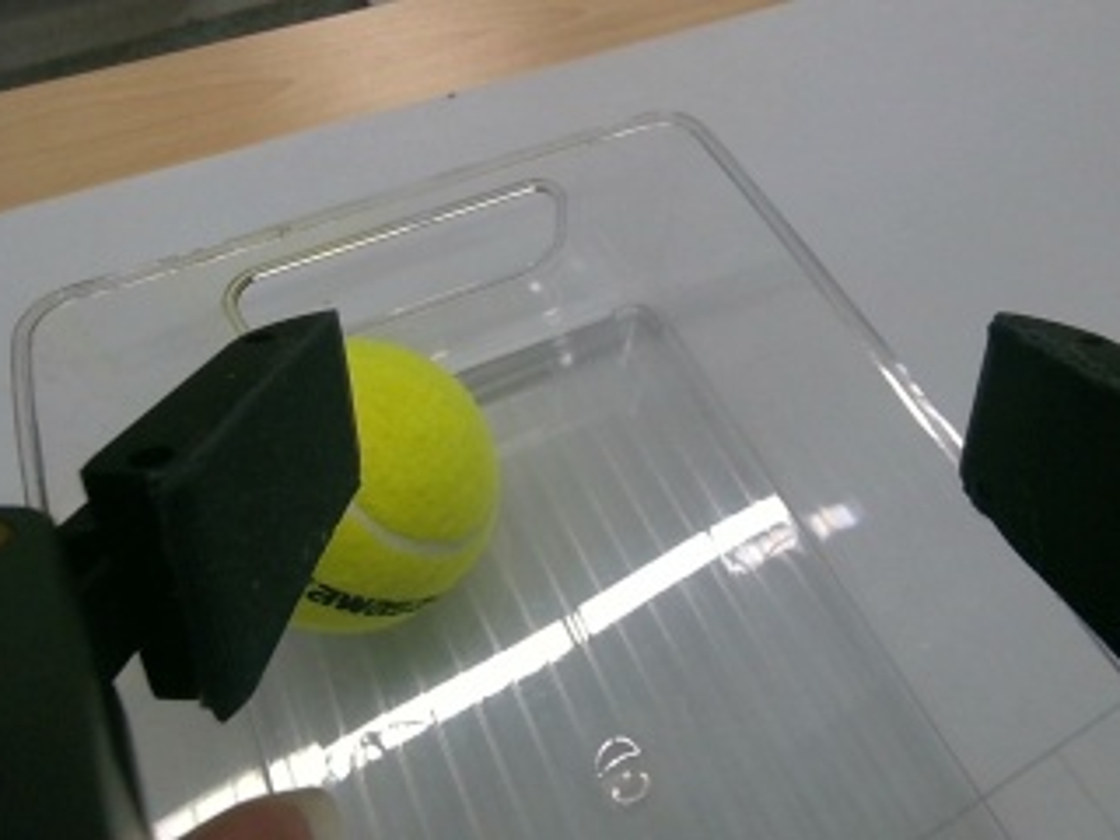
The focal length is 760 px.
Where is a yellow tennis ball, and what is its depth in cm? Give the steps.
Location: (414, 470)
Opposite edges: (383, 624), (433, 367)
Apparent size = sqrt((433 - 383)^2 + (624 - 367)^2) = 262 px
Actual size: about 5.7 cm
Depth = focal length * actual size / apparent size = 760 * 5.7 / 262 = 16.5 cm
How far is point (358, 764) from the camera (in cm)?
17.5
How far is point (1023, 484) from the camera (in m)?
0.089
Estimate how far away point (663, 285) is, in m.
0.258
